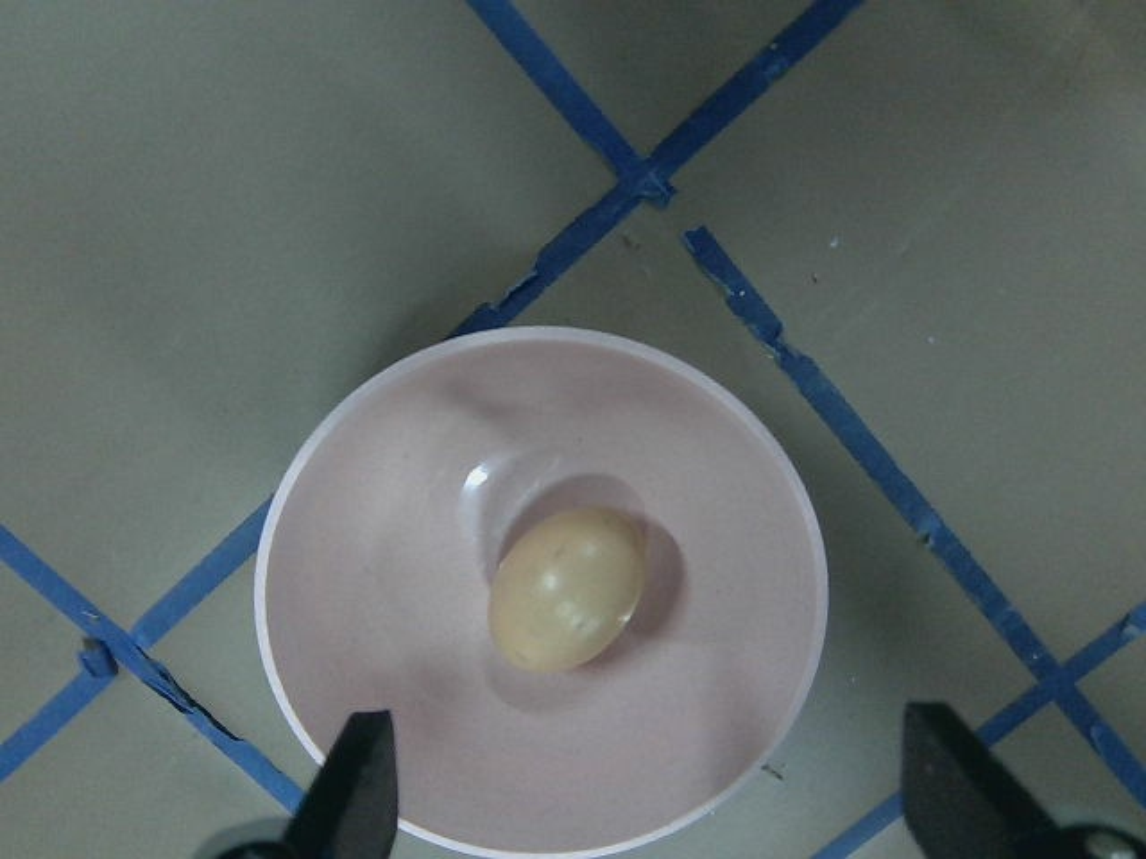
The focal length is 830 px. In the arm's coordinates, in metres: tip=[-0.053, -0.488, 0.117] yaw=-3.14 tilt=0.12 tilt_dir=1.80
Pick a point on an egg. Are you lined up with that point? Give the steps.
Egg: pixel (566, 589)
Where the gripper would land: (611, 560)
Error right in the image ≈ -0.013 m
Error up in the image ≈ -0.007 m
Image right, in the arm's axes = (cos(yaw), sin(yaw)) = (cos(-3.14), sin(-3.14)) = (-1.000, -0.002)
Image up, in the arm's axes = (-sin(yaw), cos(yaw)) = (0.002, -1.000)
Move = error right * image right + error up * image up = -0.013 * (-1.000, -0.002) + (-0.007) * (0.002, -1.000) = (0.013, 0.007) m
Goal = tip + move = (-0.053, -0.488) + (0.013, 0.007) = (-0.040, -0.481) m
Length of the move = sqrt(0.013^2 + 0.007^2) = 0.015 m
Lined up (within 0.02 m)? 0.015 < 0.02, so yes
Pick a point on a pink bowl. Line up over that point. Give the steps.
Pink bowl: pixel (491, 430)
Where the gripper would land: (611, 560)
Error right in the image ≈ -0.036 m
Error up in the image ≈ 0.035 m
Image right, in the arm's axes = (cos(yaw), sin(yaw)) = (cos(-3.14), sin(-3.14)) = (-1.000, -0.002)
Image up, in the arm's axes = (-sin(yaw), cos(yaw)) = (0.002, -1.000)
Move = error right * image right + error up * image up = -0.036 * (-1.000, -0.002) + 0.035 * (0.002, -1.000) = (0.036, -0.035) m
Goal = tip + move = (-0.053, -0.488) + (0.036, -0.035) = (-0.017, -0.523) m
Length of the move = sqrt(0.036^2 + (-0.035)^2) = 0.050 m
Lined up before moving (within 0.02 m)? 0.050 >= 0.02, so no
